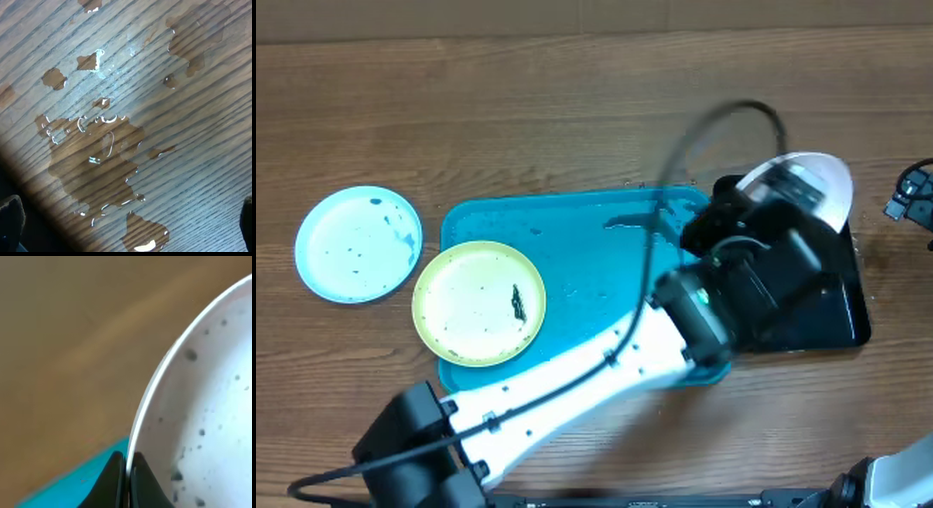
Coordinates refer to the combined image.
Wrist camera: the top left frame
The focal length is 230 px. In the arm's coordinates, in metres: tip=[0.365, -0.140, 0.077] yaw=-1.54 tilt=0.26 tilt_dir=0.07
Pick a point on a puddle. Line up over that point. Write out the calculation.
Puddle: at (98, 161)
Spot straight below the gripper: (132, 151)
Offset right in the image ≈ -0.027 m
Offset up in the image ≈ -0.009 m
Image right, in the arm's axes = (cos(yaw), sin(yaw)) = (cos(-1.54), sin(-1.54)) = (0.031, -1.000)
Image up, in the arm's axes = (-sin(yaw), cos(yaw)) = (1.000, 0.031)
Move = offset right * image right + offset up * image up = -0.027 * (0.031, -1.000) + (-0.009) * (1.000, 0.031) = (-0.010, 0.027) m
Goal = tip + move = (0.365, -0.140) + (-0.010, 0.027) = (0.355, -0.113) m
Length of the move = sqrt((-0.010)^2 + 0.027^2) = 0.029 m
Lined up to begin with (within 0.02 m)? 0.029 >= 0.02, so no
